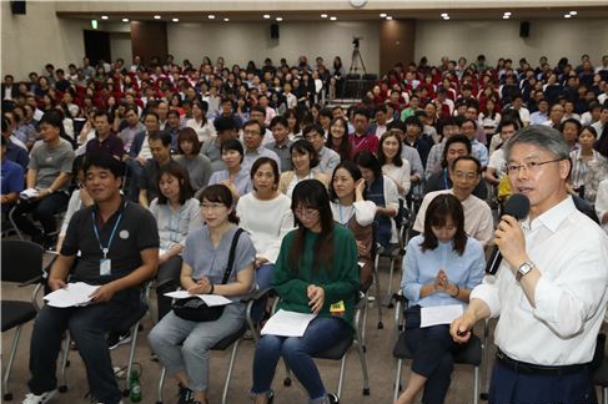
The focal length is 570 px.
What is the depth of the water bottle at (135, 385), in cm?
322.3
